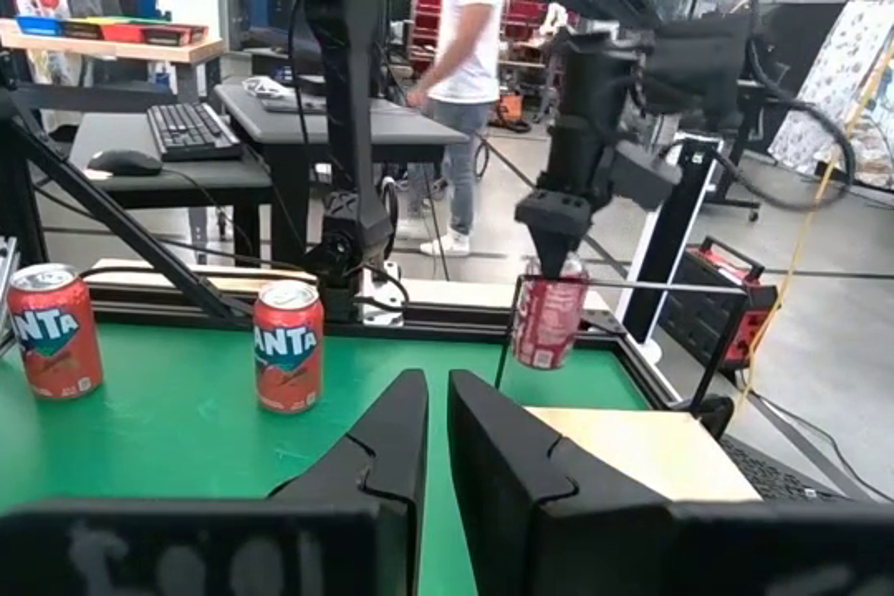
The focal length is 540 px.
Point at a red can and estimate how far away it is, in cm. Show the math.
Location: (52, 312)
Edge pixels: (41, 265), (70, 398)
Apparent span = √((70 - 41)² + (398 - 265)²) = 136 px
Physical span ≈ 12.9 cm
Distance from the camera = focal length · physical span / apparent span = 540 · 12.9 / 136 = 51.2 cm
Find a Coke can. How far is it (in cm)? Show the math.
Location: (548, 315)
Edge pixels: (519, 303), (580, 316)
Apparent span = √((580 - 519)² + (316 - 303)²) = 62 px
Physical span ≈ 6.6 cm
Distance from the camera = focal length · physical span / apparent span = 540 · 6.6 / 62 = 57.5 cm
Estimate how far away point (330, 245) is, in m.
0.633
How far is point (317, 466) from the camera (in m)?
0.067
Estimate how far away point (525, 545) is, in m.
0.067
